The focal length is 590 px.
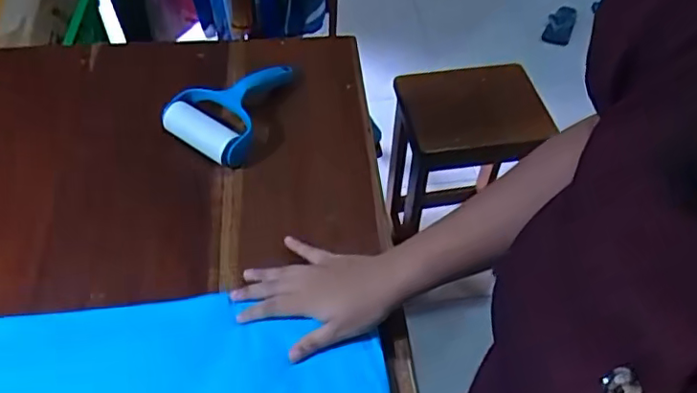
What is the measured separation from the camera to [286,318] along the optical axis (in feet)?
1.899

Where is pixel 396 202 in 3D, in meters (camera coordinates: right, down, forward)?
(0.127, 0.016, 1.547)

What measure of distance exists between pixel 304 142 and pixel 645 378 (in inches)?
24.89

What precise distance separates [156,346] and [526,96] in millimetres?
946

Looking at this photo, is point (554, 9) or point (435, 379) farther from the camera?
point (554, 9)

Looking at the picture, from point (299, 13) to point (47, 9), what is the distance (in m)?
0.569

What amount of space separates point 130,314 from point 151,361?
56 millimetres

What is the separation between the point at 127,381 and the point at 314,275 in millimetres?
202

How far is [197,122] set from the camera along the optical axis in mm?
712

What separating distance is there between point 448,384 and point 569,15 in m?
1.753

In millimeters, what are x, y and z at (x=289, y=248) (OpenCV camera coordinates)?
(-66, 58, 654)

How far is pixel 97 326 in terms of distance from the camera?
22.97 inches

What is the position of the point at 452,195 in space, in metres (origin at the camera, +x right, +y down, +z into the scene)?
(0.288, -0.004, 1.627)

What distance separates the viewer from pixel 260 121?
0.755 metres

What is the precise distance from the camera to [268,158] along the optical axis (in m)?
0.750

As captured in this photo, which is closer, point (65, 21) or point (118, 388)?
point (118, 388)

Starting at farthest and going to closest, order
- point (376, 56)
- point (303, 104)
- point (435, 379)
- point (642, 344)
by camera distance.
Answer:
1. point (376, 56)
2. point (435, 379)
3. point (303, 104)
4. point (642, 344)

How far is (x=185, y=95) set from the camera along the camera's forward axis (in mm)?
731

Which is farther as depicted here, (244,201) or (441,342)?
(441,342)

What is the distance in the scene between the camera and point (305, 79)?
82.6 centimetres

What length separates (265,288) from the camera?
1.963 feet

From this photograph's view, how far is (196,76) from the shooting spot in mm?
882

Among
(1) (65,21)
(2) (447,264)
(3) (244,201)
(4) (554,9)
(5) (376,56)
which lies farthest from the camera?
(4) (554,9)
